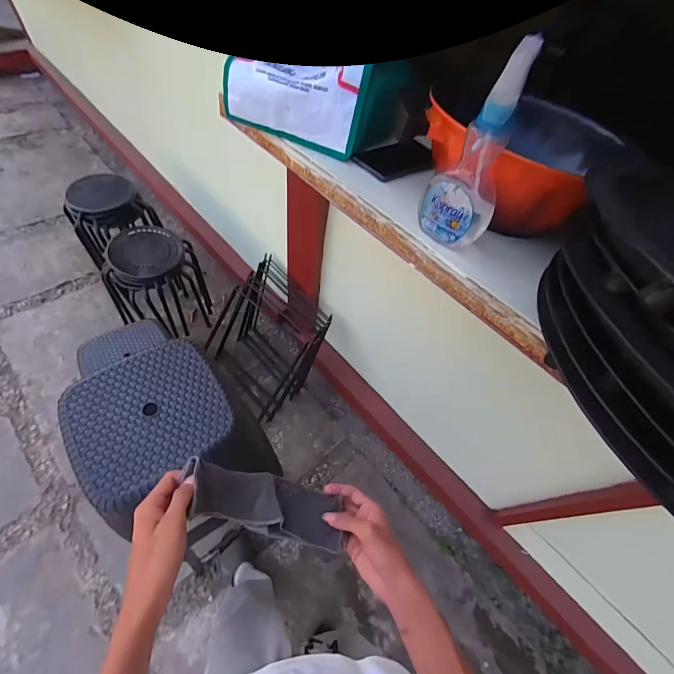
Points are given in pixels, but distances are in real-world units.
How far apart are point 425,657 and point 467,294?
417 mm

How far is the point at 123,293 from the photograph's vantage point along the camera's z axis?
4.634 ft

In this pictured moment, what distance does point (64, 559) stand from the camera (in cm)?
118.8

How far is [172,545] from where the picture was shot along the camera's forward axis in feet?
1.094

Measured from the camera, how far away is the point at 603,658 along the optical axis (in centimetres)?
109.4

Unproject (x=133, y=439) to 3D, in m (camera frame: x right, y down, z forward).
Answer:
(-0.354, 0.179, 0.569)

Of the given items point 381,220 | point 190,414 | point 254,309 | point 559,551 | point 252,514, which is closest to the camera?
point 252,514

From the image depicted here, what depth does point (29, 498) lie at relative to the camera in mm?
1259

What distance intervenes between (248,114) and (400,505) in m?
1.475

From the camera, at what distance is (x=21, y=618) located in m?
1.084

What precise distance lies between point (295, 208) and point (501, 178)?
0.906 metres

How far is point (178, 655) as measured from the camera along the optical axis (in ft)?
3.602

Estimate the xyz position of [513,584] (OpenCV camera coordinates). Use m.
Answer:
(0.685, 0.961, 1.273)

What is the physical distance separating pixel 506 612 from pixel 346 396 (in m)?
1.032

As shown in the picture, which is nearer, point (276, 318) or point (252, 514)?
point (252, 514)

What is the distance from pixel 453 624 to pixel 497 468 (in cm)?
59.9

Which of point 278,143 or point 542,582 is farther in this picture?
point 542,582

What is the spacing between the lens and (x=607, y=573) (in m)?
0.996

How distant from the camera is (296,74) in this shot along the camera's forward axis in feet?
1.585

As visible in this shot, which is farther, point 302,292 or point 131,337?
point 302,292

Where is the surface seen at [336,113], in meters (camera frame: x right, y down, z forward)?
(0.000, -0.327, 0.479)

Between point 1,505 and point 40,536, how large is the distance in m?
0.200

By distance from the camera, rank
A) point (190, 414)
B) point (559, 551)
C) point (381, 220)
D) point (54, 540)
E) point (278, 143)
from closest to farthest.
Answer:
point (381, 220) < point (278, 143) < point (190, 414) < point (559, 551) < point (54, 540)
